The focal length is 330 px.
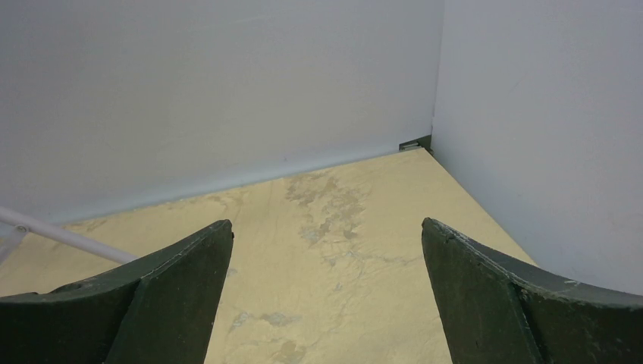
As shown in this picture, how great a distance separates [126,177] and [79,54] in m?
0.187

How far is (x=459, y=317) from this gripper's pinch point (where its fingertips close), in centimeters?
6.4

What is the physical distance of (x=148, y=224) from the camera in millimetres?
489

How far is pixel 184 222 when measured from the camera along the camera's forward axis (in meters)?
0.481

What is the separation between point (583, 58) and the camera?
0.289m

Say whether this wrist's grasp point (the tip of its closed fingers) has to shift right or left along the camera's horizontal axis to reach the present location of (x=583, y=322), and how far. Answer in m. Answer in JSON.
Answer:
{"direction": "right", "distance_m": 0.045}

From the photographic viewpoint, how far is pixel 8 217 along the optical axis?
0.986ft

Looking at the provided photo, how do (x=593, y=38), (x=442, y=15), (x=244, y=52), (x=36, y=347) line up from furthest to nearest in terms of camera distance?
(x=442, y=15) > (x=244, y=52) > (x=593, y=38) > (x=36, y=347)

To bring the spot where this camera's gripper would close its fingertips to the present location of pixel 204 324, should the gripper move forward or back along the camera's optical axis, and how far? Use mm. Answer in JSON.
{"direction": "back", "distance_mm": 31}

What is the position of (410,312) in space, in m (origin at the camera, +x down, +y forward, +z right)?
(0.125, 0.327, 0.083)

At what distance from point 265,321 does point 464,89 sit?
41.0 centimetres

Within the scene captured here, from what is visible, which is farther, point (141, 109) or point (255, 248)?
point (141, 109)

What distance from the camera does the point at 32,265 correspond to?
0.442 m

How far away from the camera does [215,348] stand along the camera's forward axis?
0.318m

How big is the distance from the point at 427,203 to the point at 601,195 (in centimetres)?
19.6

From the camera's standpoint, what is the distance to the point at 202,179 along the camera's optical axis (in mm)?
549

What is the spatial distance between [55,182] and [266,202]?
327mm

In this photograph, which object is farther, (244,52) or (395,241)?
(244,52)

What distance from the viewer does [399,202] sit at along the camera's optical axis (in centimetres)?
46.6

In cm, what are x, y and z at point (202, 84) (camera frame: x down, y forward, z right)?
(-14.6, 47.0, -17.9)

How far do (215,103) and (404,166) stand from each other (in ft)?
1.015

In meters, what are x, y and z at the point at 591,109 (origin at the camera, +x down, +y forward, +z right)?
(-0.069, 0.292, 0.237)

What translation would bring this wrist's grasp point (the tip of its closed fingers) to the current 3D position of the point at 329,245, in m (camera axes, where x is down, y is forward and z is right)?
(0.047, 0.265, 0.004)

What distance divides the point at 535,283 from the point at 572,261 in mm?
345

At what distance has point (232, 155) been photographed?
1.778ft

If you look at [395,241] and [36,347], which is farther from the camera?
[395,241]

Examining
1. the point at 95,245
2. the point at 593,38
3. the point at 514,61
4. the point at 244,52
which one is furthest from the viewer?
the point at 244,52
